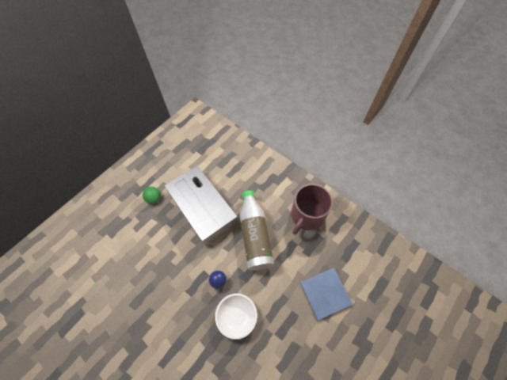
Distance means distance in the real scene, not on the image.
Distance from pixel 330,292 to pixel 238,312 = 207 mm
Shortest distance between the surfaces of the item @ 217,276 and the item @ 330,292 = 165 mm
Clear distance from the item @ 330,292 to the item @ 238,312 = 115 mm
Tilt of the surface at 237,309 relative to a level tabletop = 2°
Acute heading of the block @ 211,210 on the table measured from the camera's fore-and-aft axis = 35°
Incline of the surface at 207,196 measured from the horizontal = 0°
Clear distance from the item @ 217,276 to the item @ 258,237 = 51 mm
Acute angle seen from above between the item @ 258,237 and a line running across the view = 80°
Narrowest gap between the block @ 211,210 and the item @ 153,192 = 18 mm
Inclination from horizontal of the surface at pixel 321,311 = 0°
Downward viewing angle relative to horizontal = 63°
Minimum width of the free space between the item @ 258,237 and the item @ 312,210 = 55 mm
